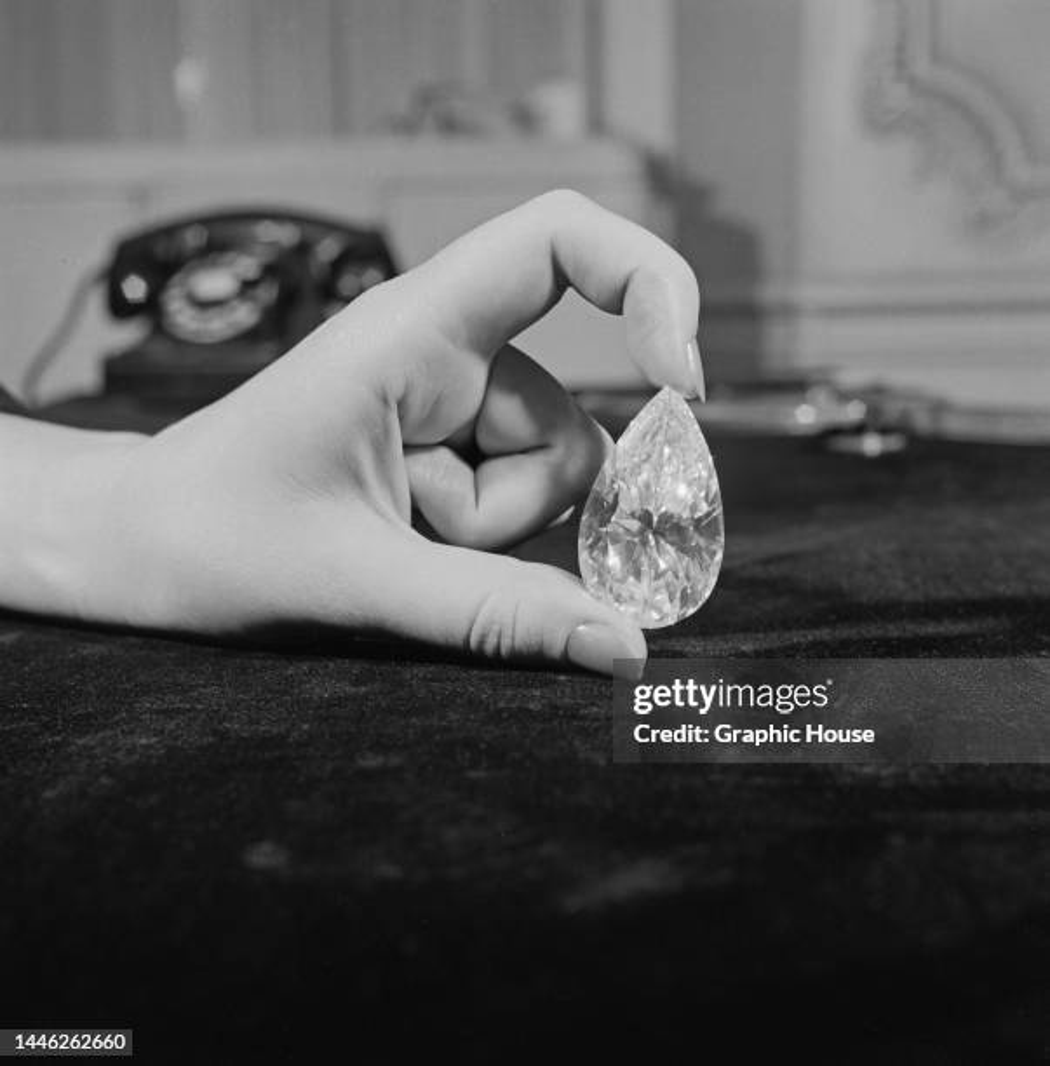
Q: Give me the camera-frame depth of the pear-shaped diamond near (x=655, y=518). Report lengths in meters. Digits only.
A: 0.37
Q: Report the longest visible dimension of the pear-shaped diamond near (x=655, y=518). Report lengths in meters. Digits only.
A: 0.04
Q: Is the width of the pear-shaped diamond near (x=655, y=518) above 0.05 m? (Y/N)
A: N
